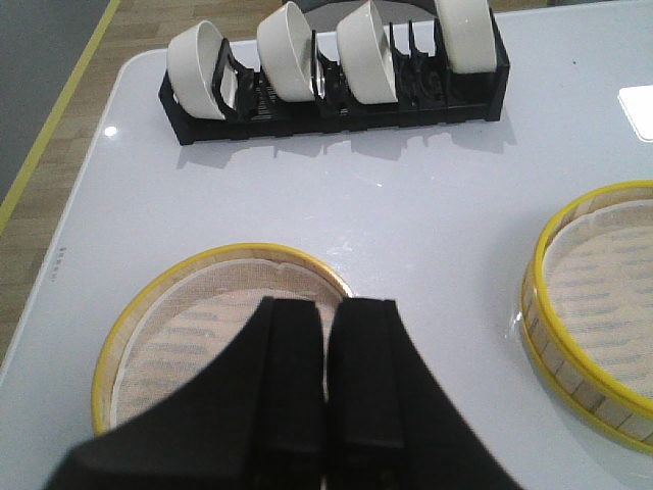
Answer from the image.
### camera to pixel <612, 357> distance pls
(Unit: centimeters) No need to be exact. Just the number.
39

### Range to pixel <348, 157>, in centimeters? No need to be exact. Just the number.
60

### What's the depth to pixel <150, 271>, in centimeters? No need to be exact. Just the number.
53

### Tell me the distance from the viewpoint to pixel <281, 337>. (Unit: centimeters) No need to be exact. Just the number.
10

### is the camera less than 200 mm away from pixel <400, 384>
yes

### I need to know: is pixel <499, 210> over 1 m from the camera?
no

